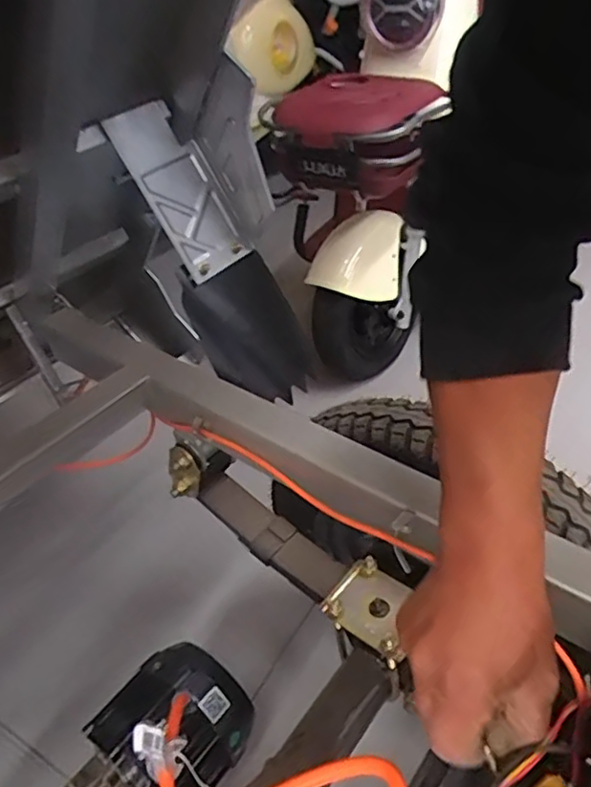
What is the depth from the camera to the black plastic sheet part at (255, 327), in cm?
80.2
